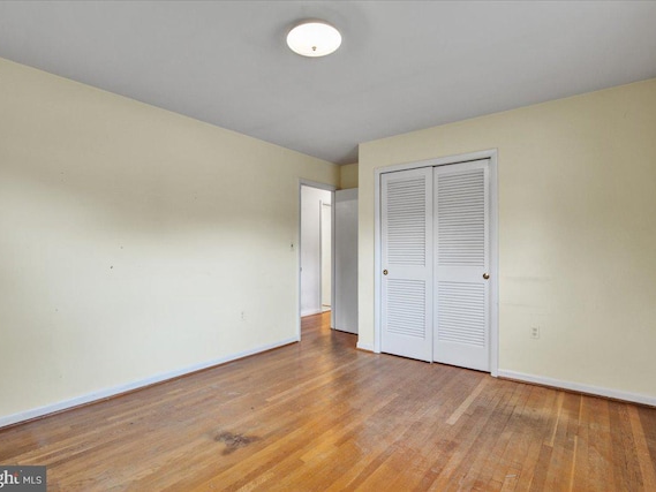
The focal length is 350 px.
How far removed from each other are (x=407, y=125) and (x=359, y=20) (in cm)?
179

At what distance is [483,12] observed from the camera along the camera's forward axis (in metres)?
1.90

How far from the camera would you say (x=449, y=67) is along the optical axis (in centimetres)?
248

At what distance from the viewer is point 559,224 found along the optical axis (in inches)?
117

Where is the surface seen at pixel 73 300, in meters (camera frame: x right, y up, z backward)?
(-1.96, -0.42, -2.75)

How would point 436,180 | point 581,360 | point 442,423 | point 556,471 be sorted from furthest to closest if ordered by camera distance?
point 436,180
point 581,360
point 442,423
point 556,471

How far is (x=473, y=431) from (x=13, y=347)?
321 centimetres

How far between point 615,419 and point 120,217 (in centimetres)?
412

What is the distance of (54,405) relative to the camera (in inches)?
104

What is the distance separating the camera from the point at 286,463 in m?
2.01

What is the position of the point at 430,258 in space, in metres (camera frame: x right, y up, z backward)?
(1.11, -0.14, -3.74)

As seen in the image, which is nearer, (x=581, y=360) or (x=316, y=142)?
(x=581, y=360)

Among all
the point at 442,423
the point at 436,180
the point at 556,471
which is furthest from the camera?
the point at 436,180

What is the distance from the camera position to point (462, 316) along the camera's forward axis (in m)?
3.55

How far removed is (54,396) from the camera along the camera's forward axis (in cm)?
266

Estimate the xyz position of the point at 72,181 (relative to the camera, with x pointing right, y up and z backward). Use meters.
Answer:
(-1.97, 0.50, -2.76)

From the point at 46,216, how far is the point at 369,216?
9.91 feet

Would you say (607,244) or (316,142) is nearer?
(607,244)

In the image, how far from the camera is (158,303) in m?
3.27

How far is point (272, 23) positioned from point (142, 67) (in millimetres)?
1133

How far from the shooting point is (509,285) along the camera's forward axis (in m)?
3.24

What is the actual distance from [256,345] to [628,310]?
3.57 m

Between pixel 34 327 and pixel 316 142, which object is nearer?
pixel 34 327
